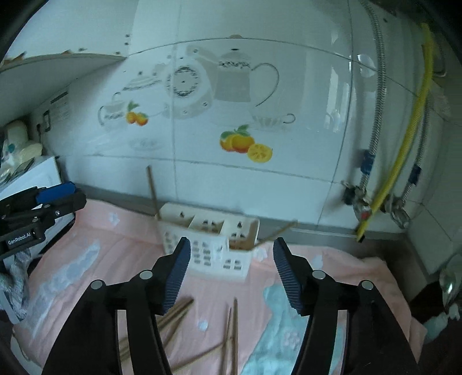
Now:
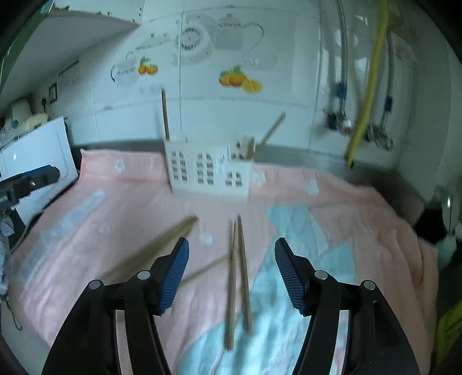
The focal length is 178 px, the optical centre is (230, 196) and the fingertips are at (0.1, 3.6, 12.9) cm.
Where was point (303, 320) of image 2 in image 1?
out of view
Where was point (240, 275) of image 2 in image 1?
[231, 363]
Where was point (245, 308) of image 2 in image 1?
out of view
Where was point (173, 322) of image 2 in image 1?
out of view
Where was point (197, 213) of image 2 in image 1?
[194, 294]
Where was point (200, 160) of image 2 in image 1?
[196, 246]
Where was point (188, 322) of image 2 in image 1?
out of view
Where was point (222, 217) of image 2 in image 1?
[218, 301]
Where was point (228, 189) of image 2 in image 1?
[226, 271]
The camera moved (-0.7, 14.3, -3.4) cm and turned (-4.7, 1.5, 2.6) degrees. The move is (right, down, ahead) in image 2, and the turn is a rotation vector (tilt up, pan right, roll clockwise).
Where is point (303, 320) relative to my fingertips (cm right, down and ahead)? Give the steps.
Match in image 1: out of view, so can't triangulate
Depth ~ 18.8 cm
Right of the camera ~ 10.2 cm
Down from the camera ~ 17.5 cm
From the fingertips = (right, down, depth) - fingertips = (10.2, 17.5, 18.8) - (0.1, 3.6, 12.9) = (10.1, 13.9, 5.9) cm
Would closing now pinch that exact spot? no
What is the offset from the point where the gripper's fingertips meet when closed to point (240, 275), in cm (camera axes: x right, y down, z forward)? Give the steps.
Match in image 1: (231, 363)
Lens distortion: too large to triangulate
Depth ~ 25.7 cm
Right of the camera ~ 1.6 cm
Down from the camera ~ 12.4 cm
From the fingertips = (right, down, depth) - fingertips = (1.6, 12.4, 25.7) - (0.1, 3.6, 12.9) = (1.5, 8.8, 12.8) cm
Would closing now pinch that exact spot? no
